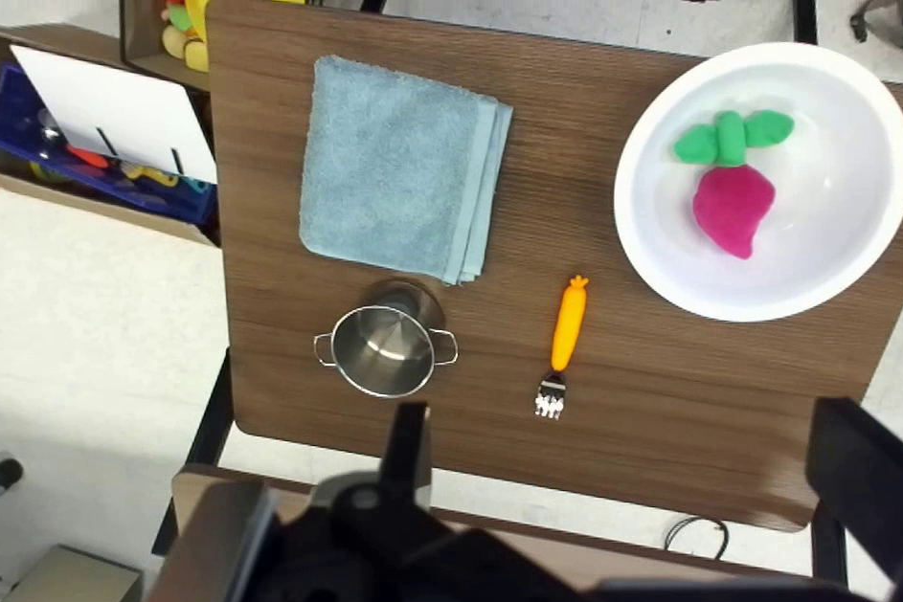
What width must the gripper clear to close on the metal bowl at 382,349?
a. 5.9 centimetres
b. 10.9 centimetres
b
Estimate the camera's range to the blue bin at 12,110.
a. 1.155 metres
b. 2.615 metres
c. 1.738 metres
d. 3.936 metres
a
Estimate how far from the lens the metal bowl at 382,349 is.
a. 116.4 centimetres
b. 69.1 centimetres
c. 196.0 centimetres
b
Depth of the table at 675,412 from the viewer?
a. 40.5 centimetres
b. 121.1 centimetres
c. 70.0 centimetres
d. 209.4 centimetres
c
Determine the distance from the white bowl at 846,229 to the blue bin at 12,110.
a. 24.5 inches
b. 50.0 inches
b
